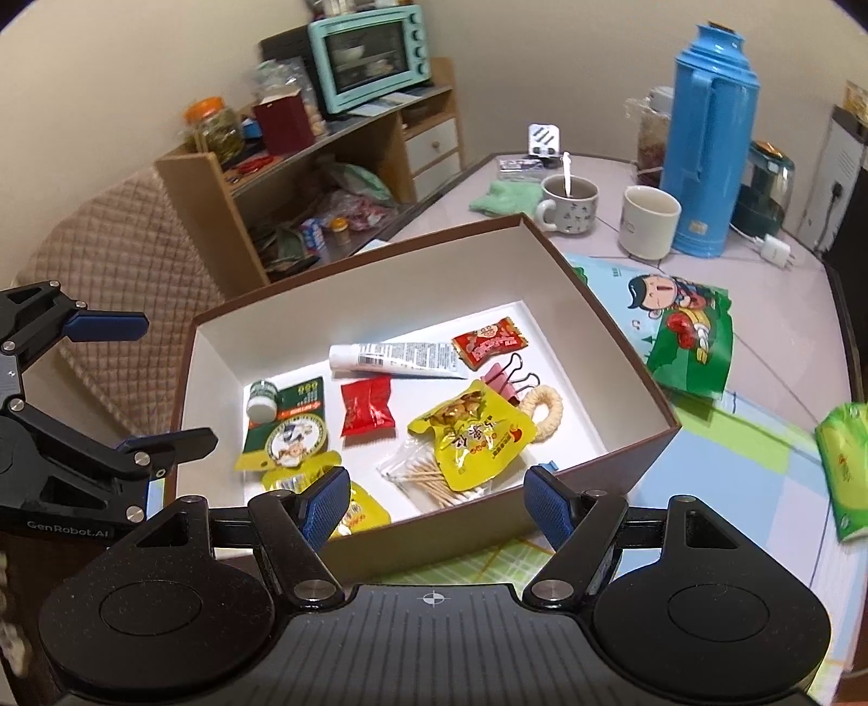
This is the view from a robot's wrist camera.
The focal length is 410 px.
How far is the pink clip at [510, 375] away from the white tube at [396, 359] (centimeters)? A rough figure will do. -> Approx. 11 cm
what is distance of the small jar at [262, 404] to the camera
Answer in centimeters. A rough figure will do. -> Approx. 37 cm
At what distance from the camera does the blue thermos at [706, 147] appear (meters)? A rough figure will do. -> Approx. 0.37 m
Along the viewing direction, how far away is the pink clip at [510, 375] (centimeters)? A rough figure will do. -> Approx. 38 cm
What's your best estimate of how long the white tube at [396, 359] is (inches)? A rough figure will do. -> Approx. 5 in
